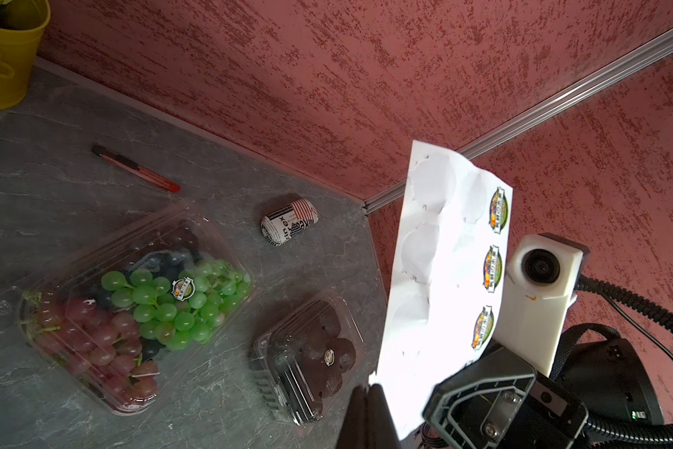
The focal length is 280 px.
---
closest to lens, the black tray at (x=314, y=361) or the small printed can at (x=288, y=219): the black tray
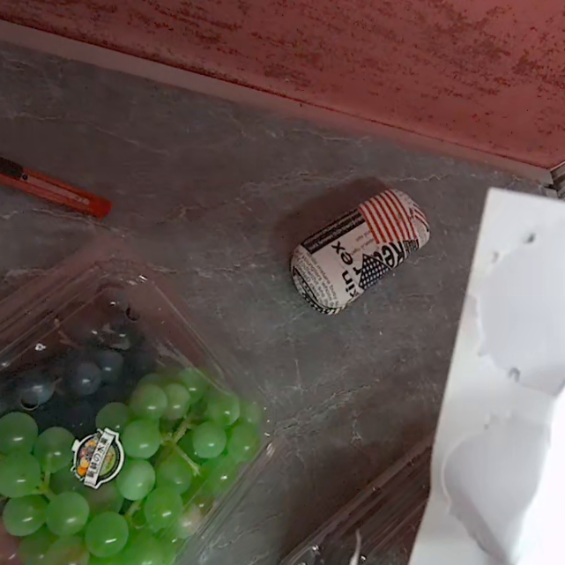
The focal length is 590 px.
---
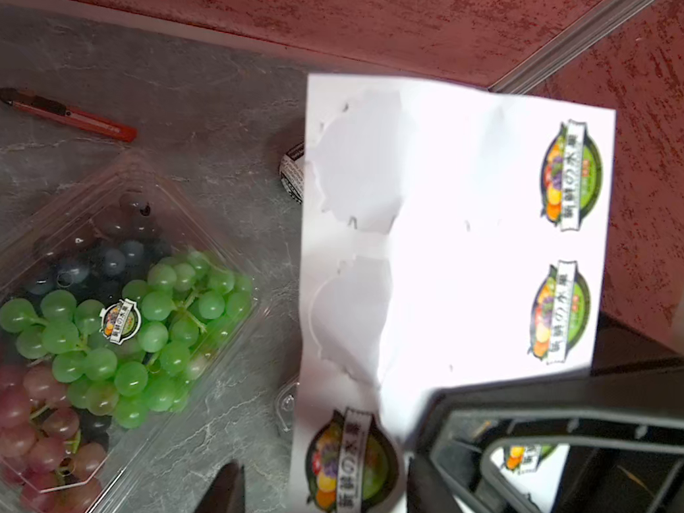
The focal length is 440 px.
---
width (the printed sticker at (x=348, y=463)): 20 millimeters
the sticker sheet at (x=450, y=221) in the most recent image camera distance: 86 millimeters
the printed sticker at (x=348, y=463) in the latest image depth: 92 millimeters
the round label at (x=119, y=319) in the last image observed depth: 264 millimeters
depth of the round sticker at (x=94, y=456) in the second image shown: 272 millimeters
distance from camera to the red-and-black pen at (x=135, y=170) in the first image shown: 377 millimeters
